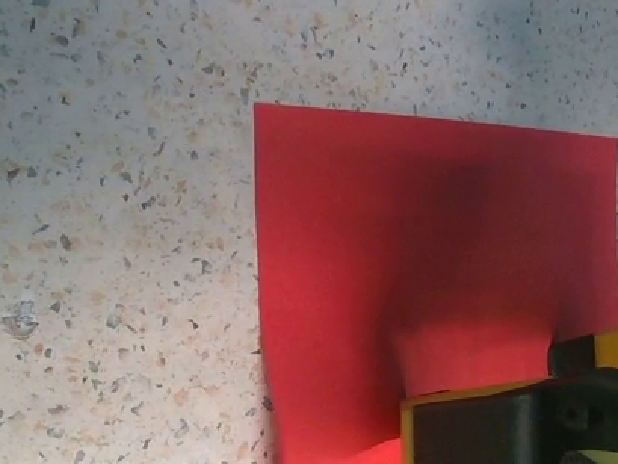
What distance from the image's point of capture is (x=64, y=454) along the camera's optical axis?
13.1 cm

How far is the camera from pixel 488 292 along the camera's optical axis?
0.742ft

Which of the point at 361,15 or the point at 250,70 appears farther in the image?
the point at 361,15

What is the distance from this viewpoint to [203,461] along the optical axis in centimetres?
15.4

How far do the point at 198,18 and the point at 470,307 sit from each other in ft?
0.455

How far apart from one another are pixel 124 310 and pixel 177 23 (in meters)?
0.072

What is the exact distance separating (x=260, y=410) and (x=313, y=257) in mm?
47

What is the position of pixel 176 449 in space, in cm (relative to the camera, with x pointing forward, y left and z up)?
(14.9, 3.5, -5.7)

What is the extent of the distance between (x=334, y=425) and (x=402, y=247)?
62mm

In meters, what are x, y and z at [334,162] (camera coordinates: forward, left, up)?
(0.179, -0.007, 0.021)

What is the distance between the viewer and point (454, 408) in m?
0.154

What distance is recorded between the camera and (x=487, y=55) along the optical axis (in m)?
0.221

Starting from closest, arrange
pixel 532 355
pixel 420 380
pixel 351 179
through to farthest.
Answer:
pixel 351 179, pixel 420 380, pixel 532 355

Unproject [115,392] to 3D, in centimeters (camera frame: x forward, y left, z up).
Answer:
(13.9, 4.7, -3.9)

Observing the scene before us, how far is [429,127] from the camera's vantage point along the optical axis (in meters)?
0.204

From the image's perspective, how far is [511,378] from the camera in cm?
23.8

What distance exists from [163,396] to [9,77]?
84mm

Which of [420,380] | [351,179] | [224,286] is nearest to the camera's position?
[224,286]

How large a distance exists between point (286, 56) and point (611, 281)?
0.199 metres

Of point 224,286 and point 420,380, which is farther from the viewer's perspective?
point 420,380

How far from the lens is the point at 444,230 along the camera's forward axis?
210mm

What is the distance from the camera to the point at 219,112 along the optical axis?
155 mm

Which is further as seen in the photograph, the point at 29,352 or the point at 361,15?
the point at 361,15
